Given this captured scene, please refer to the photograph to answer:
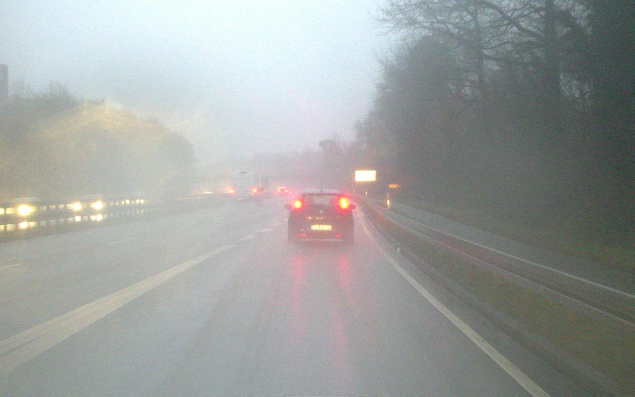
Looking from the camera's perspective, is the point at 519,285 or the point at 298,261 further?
the point at 298,261

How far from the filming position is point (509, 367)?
9659 millimetres

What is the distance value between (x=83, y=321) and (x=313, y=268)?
49.1 feet

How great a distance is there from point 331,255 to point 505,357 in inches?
666

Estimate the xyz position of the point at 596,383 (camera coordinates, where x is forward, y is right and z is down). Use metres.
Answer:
(8.66, 2.15, 1.44)

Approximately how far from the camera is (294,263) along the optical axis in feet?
89.1

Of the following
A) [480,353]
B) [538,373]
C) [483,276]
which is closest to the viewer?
[538,373]

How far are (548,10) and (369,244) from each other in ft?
71.8

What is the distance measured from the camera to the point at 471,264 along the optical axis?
64.9 feet

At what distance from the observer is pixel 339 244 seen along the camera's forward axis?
2728cm

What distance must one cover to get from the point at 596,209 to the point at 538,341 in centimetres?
2304

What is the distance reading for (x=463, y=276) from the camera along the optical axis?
1820cm

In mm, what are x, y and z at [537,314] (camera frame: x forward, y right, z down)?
(12364, 2426, 1298)

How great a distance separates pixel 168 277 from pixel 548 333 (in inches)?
332

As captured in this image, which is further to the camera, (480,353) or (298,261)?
(298,261)

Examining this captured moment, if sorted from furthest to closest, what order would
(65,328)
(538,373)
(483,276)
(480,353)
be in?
(483,276) > (65,328) > (480,353) > (538,373)

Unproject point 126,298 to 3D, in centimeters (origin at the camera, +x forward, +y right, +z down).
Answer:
(1492, -248, 137)

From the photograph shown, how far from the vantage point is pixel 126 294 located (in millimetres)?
15629

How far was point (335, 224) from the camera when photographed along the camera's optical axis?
1073 inches

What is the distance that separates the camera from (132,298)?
14.9 m

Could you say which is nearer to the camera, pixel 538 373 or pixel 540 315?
pixel 538 373

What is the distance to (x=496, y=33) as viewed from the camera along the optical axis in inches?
1796

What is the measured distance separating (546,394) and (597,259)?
1714cm
